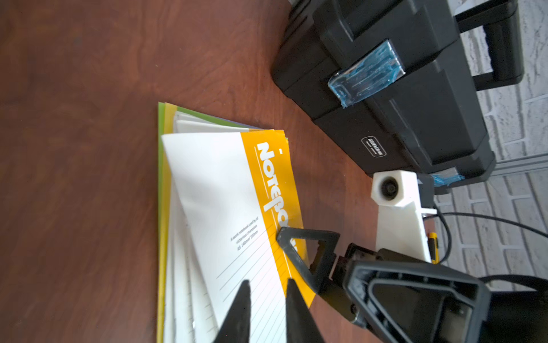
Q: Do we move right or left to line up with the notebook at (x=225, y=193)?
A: left
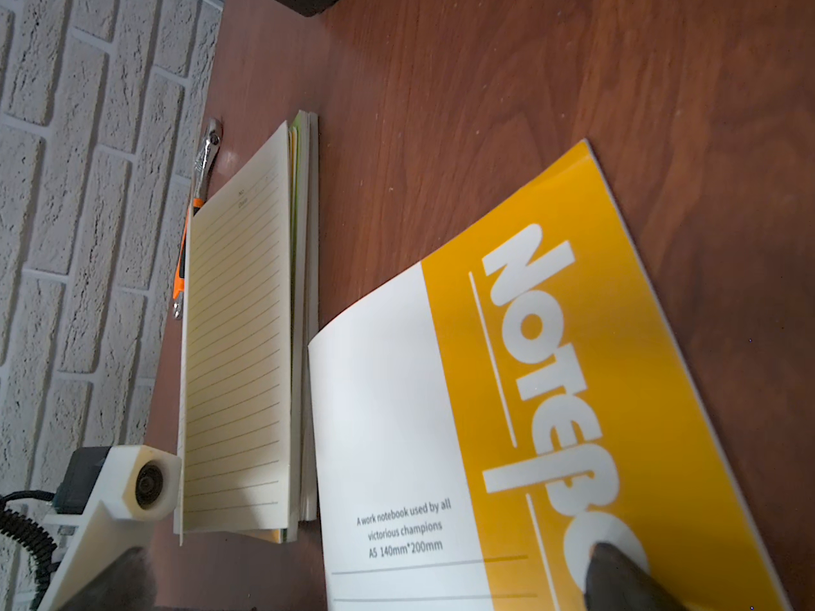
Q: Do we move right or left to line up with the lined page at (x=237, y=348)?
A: left
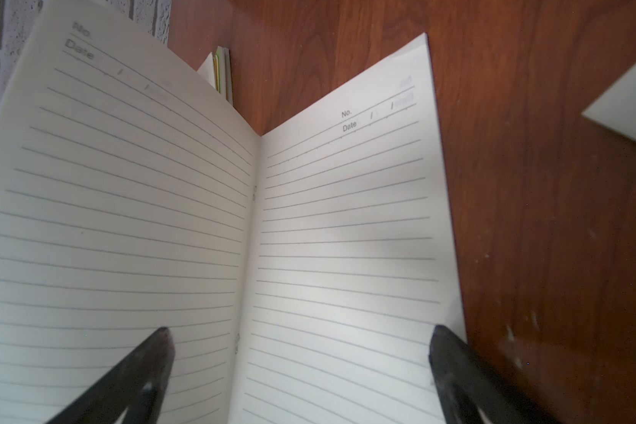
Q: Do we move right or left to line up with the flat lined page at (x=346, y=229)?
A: right
